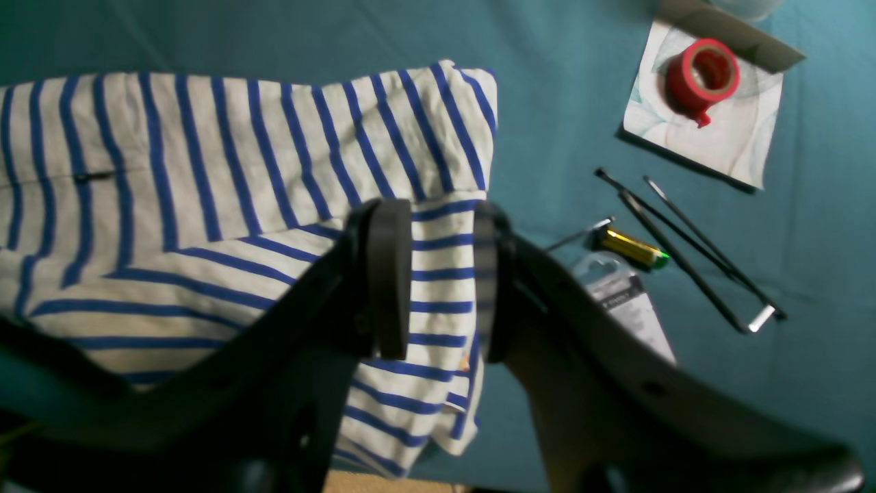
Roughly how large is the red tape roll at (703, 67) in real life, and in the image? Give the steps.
Actual size ≈ 5.4 cm
Edge pixels: (677, 104), (729, 50)
Size in the image = √((729 - 677)² + (104 - 50)²) = 75 px
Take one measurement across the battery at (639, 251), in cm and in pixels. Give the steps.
Actual size ≈ 5.1 cm
Edge pixels: (600, 234), (666, 263)
Size in the image = √((666 - 600)² + (263 - 234)²) = 72 px
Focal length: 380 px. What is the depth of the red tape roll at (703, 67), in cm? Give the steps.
Depth = focal length · actual size / size in the image = 380 · 5.4 / 75 = 27.4 cm
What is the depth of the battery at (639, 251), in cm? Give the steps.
Depth = focal length · actual size / size in the image = 380 · 5.1 / 72 = 26.9 cm
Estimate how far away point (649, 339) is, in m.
0.244
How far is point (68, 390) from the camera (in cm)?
19.9
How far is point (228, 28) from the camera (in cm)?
23.0
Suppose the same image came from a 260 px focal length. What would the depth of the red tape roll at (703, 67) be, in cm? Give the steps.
Depth = focal length · actual size / size in the image = 260 · 5.4 / 75 = 18.7 cm
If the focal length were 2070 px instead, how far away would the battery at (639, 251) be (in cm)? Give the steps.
Depth = focal length · actual size / size in the image = 2070 · 5.1 / 72 = 146.6 cm
